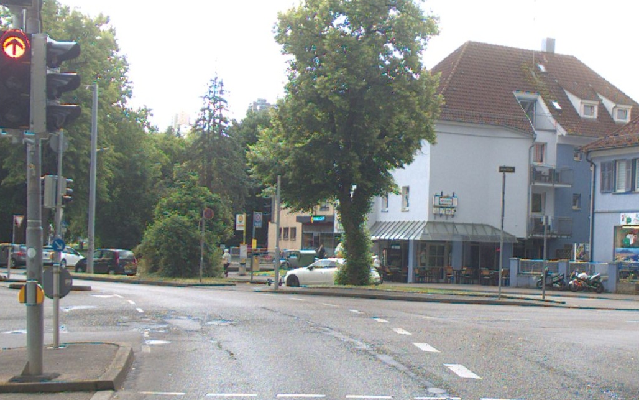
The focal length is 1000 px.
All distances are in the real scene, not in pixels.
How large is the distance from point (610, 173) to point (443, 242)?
471 inches

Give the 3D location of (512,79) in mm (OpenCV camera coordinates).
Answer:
(12000, -7175, 62001)

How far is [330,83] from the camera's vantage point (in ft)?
110

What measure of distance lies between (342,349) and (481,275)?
45.6 m

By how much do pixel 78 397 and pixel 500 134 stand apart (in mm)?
49655

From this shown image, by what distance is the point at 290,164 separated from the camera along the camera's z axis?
37.6 metres

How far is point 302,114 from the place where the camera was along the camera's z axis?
35.2 metres

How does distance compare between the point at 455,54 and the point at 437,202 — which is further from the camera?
the point at 455,54

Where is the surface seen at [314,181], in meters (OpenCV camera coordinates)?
(-0.16, -0.64, 37.21)

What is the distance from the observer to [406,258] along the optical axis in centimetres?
6335

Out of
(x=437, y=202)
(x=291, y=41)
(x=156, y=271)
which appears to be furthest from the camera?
(x=437, y=202)

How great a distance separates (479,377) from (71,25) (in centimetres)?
6543

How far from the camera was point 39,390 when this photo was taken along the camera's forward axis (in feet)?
33.9

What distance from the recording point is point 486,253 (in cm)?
6548

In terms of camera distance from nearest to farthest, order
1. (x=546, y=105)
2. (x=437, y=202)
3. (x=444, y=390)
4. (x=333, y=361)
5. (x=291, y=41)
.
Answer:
1. (x=444, y=390)
2. (x=333, y=361)
3. (x=291, y=41)
4. (x=437, y=202)
5. (x=546, y=105)

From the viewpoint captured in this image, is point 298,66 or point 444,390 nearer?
point 444,390

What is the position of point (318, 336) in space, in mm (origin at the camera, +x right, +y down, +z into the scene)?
(-10, 2229, 17253)

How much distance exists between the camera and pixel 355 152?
124 ft

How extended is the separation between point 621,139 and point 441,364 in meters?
41.5

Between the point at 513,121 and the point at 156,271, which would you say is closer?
the point at 156,271

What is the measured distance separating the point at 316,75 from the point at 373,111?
251 cm

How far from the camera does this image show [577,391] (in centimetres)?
1097

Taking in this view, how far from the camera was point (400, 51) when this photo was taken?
117ft
